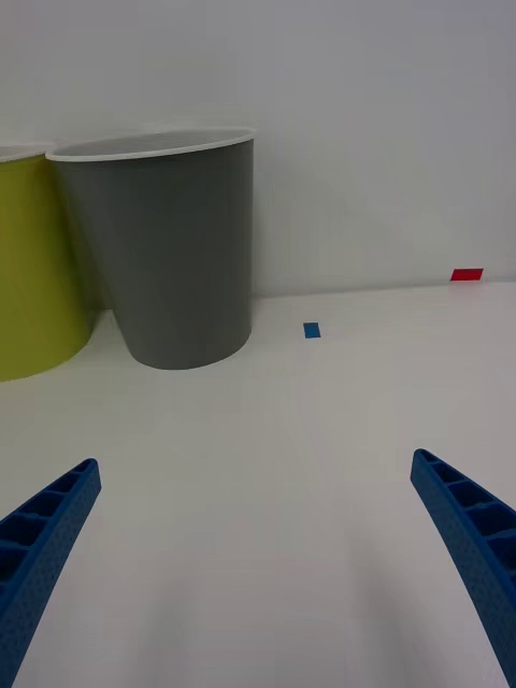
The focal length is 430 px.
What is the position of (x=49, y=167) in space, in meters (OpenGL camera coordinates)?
(-0.204, 0.181, -0.420)

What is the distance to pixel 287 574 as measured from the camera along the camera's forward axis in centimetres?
27.2

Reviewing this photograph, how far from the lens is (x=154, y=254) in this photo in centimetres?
39.4

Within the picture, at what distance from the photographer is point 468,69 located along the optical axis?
1.565ft

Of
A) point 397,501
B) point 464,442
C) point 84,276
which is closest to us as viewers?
point 397,501

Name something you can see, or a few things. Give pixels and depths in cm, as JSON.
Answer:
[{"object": "gray bin", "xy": [172, 253], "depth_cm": 39.7}, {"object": "light green bin", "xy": [33, 270], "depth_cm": 43.5}]

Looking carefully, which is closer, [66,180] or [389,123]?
[66,180]

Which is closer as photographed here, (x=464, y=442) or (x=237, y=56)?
(x=464, y=442)

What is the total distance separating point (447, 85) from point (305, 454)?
1.487 feet

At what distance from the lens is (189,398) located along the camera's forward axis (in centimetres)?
43.4

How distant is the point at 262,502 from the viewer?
321 mm

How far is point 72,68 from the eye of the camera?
475mm

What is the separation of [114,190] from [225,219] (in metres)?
0.103

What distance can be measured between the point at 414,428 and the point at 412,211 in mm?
326

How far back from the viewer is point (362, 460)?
0.349 m

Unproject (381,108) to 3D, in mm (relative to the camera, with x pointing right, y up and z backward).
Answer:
(152, 285, -499)

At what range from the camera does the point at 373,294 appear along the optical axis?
2.004 feet

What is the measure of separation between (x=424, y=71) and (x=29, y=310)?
0.516 m
